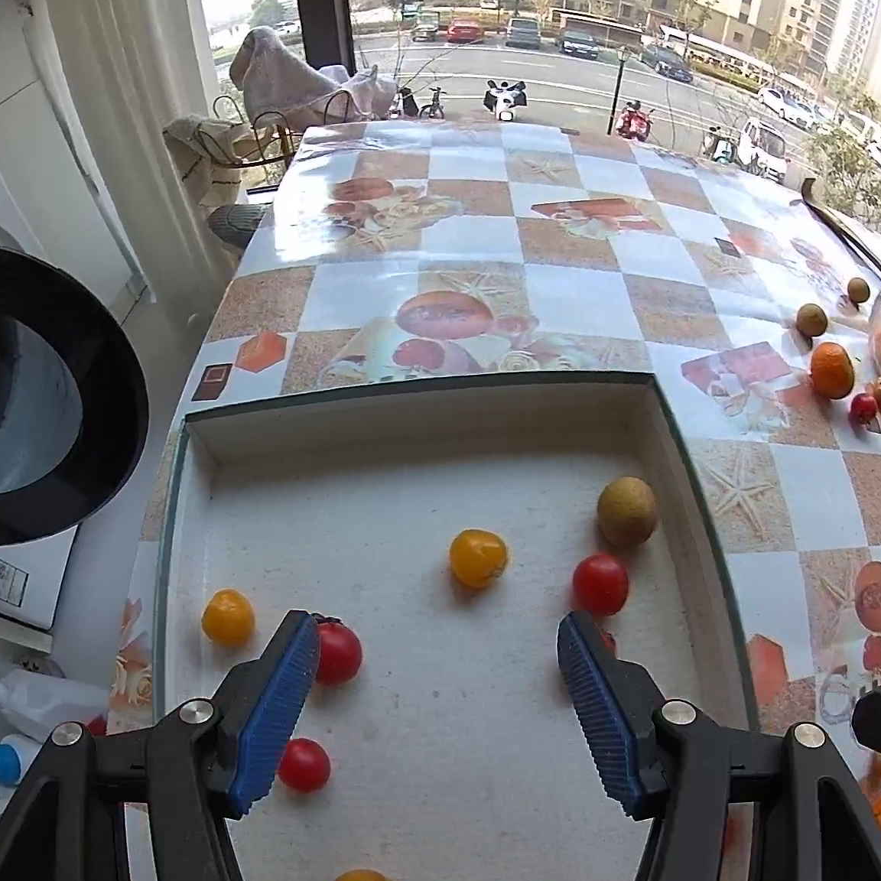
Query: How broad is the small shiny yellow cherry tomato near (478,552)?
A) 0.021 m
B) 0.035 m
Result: A
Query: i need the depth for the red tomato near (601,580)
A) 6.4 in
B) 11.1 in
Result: A
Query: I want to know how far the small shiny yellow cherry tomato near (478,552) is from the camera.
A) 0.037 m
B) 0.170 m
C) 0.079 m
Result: B
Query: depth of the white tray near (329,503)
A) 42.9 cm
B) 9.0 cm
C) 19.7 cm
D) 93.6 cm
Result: C
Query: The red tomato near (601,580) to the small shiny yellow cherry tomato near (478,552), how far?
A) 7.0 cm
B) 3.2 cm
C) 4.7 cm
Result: C
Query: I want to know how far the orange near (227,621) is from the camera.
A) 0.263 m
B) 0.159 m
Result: B
